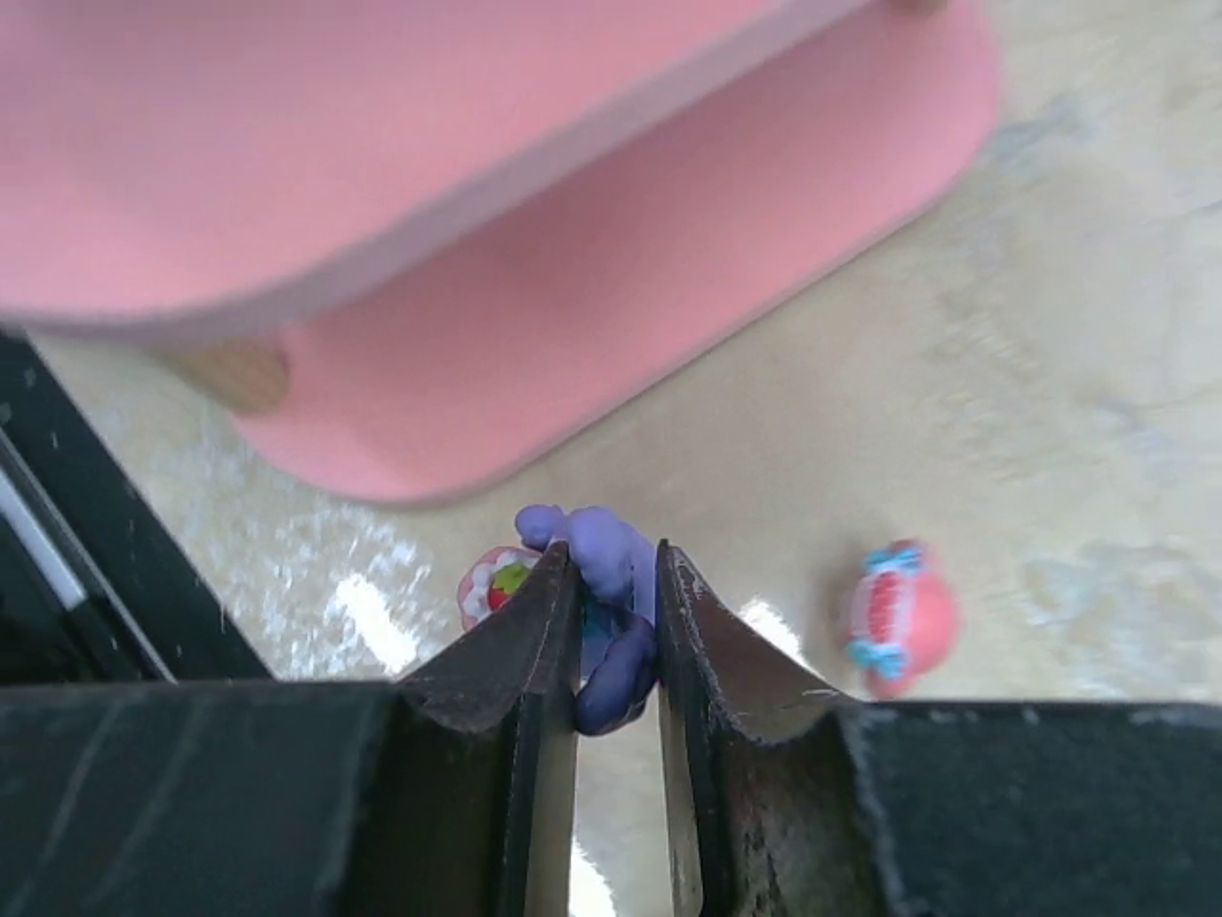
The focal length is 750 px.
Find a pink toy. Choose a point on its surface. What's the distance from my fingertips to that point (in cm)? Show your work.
Where the fingertips would meet: at (619, 560), depth ≈ 14.9 cm
Pink toy: at (902, 616), depth ≈ 25.8 cm
Forward = object depth - fingertip depth = 25.8 - 14.9 = 10.9 cm
Right of the fingertips ≈ 9.6 cm
Down from the fingertips ≈ 3.2 cm
Straight-line distance = √(forward² + right² + down²) = √(10.9² + 9.6² + 3.2²) = 14.9 cm
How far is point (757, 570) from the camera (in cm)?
31.8
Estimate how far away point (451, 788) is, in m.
0.046
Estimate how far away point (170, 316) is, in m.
0.144
